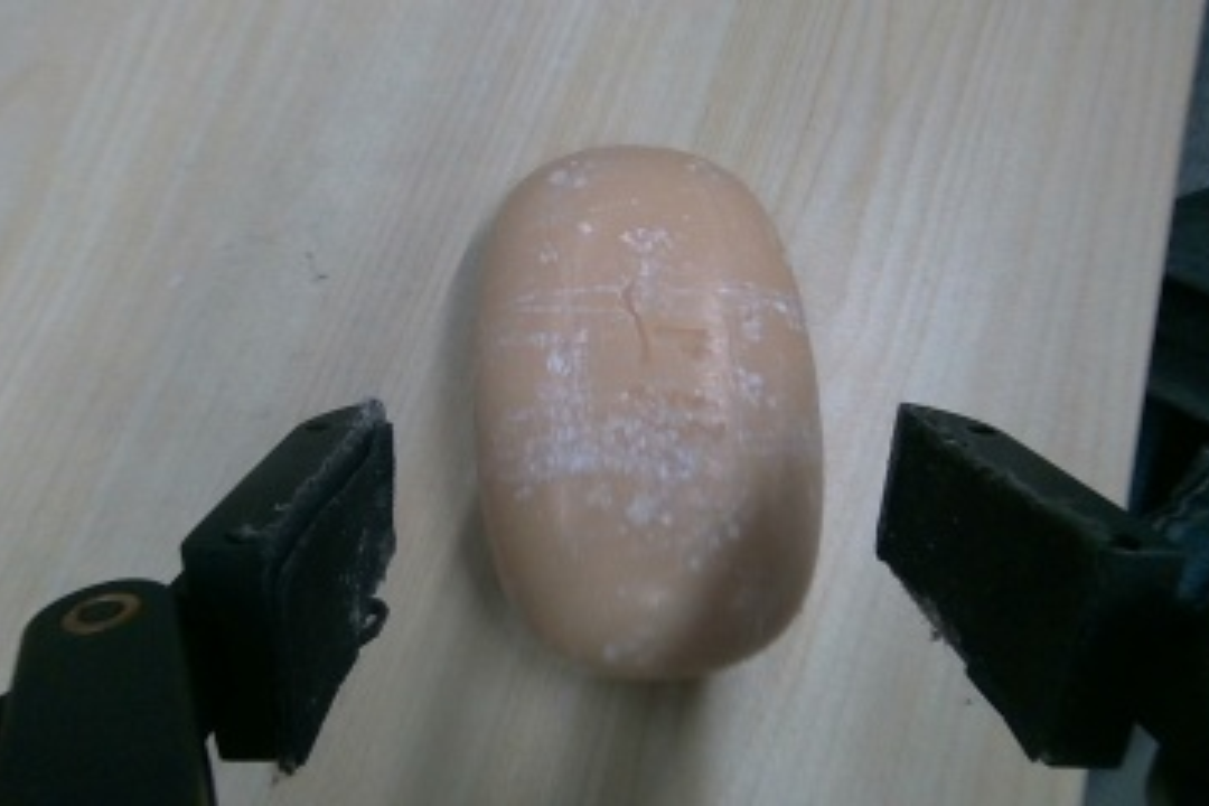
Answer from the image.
Query: How long is the soap bar physically, in centimetres?
Result: 8.9 cm.
Query: How much is the width of the soap bar, in centimetres?
Result: 5.7 cm.
